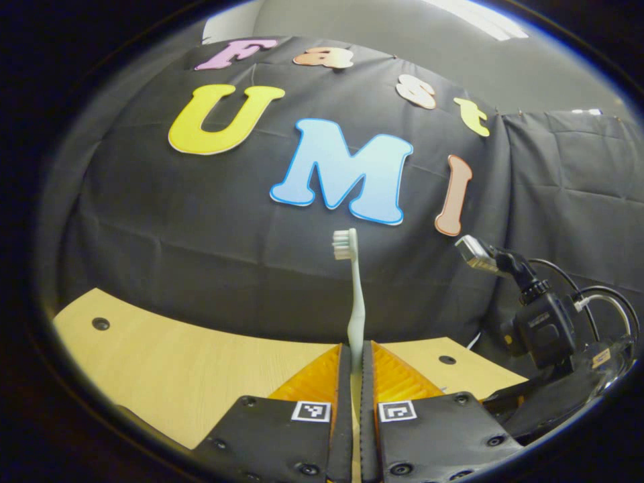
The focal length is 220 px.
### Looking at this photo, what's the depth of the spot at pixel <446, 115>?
approximately 0.756 metres

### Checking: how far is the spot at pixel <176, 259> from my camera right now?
approximately 0.553 metres

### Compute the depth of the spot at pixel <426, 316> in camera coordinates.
approximately 0.748 metres

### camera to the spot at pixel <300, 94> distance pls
approximately 0.612 metres

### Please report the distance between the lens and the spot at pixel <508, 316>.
approximately 0.661 metres

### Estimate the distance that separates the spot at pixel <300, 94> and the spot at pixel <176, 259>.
approximately 0.749 metres

